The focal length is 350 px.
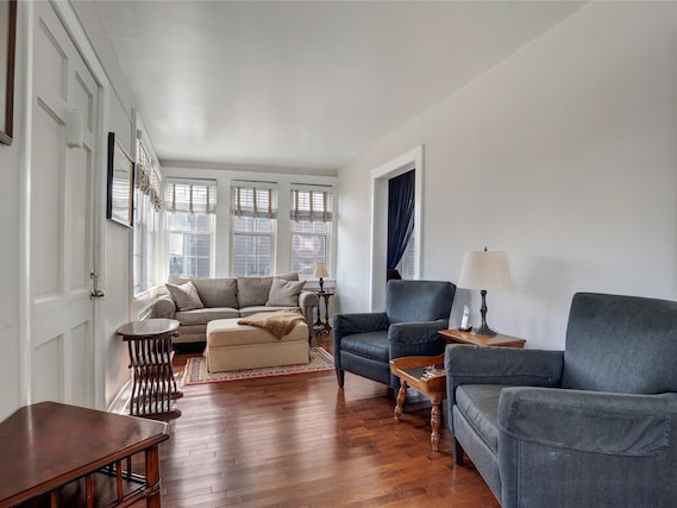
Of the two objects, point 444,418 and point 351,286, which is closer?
point 444,418

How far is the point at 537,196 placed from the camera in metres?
2.41

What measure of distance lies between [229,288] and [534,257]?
4.20 m

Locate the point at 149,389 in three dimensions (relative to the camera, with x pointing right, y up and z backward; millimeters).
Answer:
(-1449, -1040, -2702)

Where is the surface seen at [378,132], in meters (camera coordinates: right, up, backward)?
(0.49, 1.47, -4.28)

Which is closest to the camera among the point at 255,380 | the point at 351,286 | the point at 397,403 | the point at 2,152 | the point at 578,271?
the point at 2,152

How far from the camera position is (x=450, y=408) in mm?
1969

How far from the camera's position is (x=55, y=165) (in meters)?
1.60

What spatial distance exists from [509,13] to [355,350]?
2.60 metres

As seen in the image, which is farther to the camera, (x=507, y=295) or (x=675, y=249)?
(x=507, y=295)

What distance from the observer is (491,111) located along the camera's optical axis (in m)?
2.81

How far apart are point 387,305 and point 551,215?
1696mm

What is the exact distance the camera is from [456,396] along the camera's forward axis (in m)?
1.90

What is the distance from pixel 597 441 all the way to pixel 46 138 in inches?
98.6

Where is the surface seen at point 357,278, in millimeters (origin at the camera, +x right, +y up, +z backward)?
(288, -377, -5281)

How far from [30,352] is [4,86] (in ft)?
2.89

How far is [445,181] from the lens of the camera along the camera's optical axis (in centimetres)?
337

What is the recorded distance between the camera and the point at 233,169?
5.88m

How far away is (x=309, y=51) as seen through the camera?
2519 mm

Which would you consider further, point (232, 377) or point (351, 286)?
point (351, 286)

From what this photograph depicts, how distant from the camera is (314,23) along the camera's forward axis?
7.25 ft

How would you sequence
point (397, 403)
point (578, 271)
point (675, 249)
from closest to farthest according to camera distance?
1. point (675, 249)
2. point (578, 271)
3. point (397, 403)

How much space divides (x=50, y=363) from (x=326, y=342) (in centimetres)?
360
